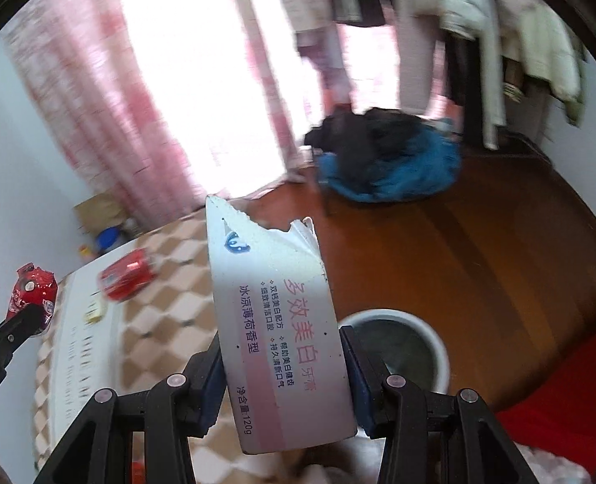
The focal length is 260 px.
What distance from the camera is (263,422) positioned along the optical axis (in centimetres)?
7.8

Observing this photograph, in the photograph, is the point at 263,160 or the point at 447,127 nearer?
the point at 447,127

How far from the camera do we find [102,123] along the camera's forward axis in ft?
2.089

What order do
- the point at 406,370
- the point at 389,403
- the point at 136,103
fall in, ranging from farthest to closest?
the point at 136,103, the point at 406,370, the point at 389,403

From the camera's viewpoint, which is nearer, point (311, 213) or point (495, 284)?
point (495, 284)

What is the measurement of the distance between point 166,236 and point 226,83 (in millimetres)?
644

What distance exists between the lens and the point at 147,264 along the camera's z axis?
0.386 metres

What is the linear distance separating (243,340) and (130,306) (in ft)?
1.341

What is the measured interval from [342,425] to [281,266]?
0.070 m

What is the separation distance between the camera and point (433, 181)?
0.883 meters

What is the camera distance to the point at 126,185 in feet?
2.736

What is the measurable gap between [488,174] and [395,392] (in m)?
1.456

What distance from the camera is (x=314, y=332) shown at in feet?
0.312

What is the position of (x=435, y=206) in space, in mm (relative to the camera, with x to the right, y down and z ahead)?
(578, -159, 973)

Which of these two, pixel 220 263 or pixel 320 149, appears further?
pixel 320 149

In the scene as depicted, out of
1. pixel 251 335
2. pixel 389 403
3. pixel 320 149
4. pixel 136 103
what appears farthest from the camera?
pixel 320 149

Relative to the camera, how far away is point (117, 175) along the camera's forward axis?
0.805 metres

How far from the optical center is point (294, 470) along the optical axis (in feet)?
0.815

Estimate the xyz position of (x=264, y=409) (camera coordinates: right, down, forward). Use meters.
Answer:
(-0.012, 0.062, 0.081)

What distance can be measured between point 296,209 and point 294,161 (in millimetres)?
231

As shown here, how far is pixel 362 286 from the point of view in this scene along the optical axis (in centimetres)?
81.3

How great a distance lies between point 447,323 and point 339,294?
0.371m

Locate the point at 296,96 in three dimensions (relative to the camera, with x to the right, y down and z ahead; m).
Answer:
(0.002, -0.593, 0.925)
